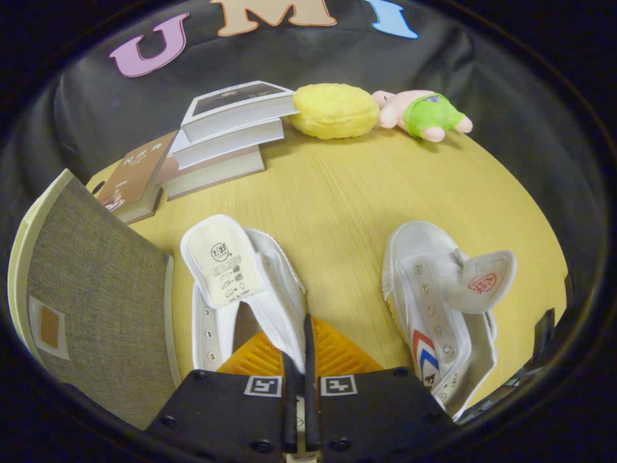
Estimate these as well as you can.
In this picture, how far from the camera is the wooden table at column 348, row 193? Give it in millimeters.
about 267 mm
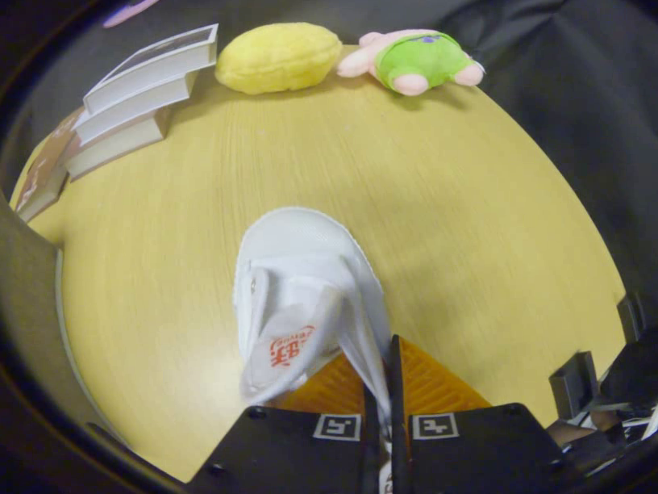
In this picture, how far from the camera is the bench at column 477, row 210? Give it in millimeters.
about 228 mm
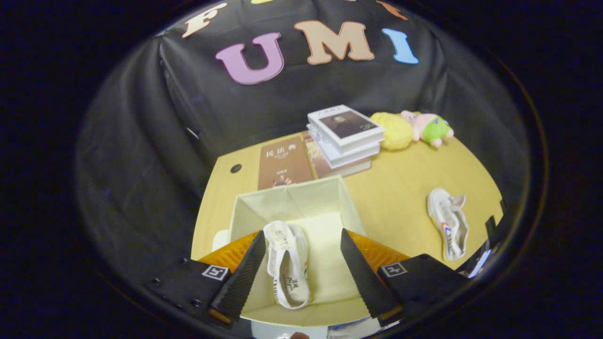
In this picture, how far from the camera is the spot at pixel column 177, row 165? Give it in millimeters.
about 636 mm
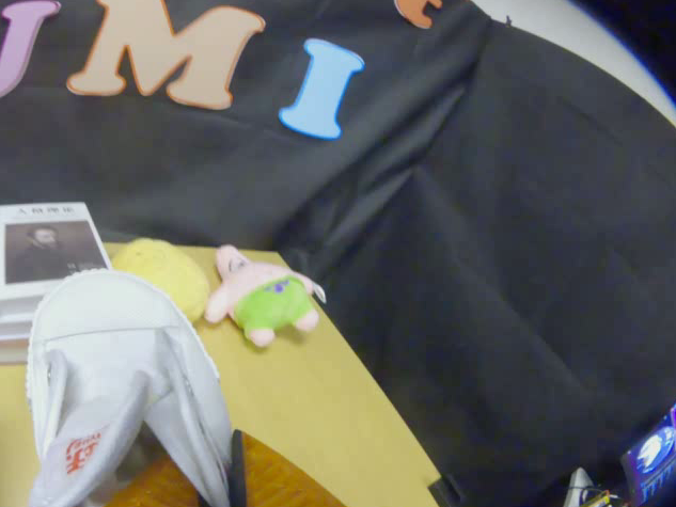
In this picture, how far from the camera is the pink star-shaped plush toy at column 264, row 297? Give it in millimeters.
about 558 mm
